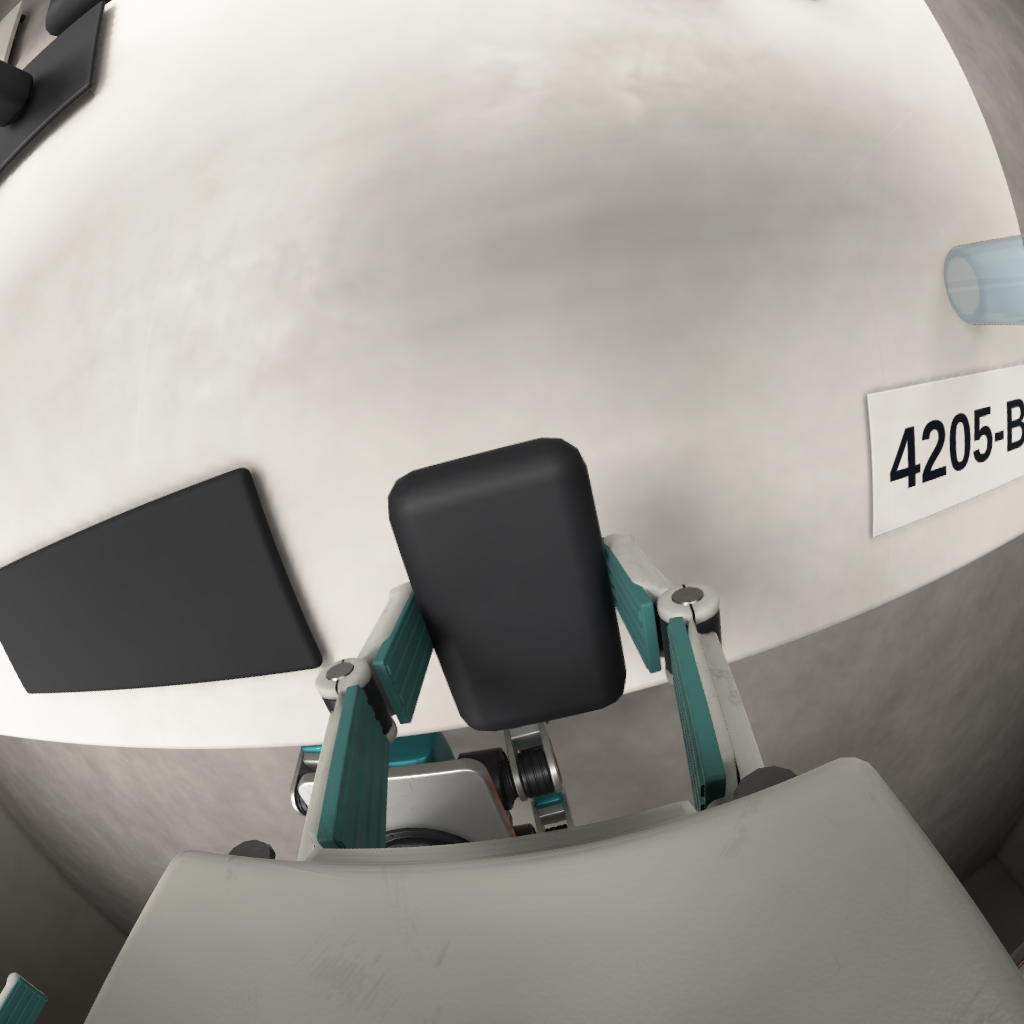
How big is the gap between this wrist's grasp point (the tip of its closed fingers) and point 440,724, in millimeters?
218

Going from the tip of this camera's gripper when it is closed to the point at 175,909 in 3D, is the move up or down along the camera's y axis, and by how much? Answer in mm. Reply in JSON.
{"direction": "down", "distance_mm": 17}

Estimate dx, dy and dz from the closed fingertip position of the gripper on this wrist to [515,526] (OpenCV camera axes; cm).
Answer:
(0.0, -2.9, -1.7)

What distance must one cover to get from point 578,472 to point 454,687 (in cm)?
9.2

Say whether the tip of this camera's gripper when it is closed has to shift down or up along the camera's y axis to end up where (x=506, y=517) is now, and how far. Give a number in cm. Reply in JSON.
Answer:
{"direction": "up", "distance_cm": 3.2}

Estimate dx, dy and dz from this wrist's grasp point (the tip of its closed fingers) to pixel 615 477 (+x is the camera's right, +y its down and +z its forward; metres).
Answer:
(0.061, -0.055, 0.119)

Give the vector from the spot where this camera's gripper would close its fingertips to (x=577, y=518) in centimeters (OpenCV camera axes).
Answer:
(1.9, -3.2, -1.6)

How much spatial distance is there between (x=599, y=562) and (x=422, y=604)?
6.3cm

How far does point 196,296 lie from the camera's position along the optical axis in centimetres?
25.2

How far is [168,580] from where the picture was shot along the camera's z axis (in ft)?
0.96

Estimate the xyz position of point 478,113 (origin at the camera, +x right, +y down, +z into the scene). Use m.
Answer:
(-0.021, -0.244, 0.225)

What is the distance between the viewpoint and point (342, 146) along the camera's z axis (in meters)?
0.23

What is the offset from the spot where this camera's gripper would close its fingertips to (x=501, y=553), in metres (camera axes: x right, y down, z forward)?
(-0.005, -0.021, -0.014)

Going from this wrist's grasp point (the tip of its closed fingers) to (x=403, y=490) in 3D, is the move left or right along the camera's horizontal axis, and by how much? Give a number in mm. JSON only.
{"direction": "left", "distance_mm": 37}

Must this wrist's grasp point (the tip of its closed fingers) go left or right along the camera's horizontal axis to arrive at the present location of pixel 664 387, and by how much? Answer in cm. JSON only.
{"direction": "right", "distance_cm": 9.0}

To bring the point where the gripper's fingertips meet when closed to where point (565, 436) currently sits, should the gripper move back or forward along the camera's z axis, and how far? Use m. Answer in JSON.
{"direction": "forward", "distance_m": 0.112}

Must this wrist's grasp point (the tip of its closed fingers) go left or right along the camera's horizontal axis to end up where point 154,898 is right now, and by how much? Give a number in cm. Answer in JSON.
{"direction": "left", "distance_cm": 5.0}

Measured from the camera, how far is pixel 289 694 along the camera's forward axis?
1.088 feet

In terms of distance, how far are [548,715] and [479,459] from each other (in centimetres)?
10.0

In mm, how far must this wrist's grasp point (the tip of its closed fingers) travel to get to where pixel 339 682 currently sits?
70
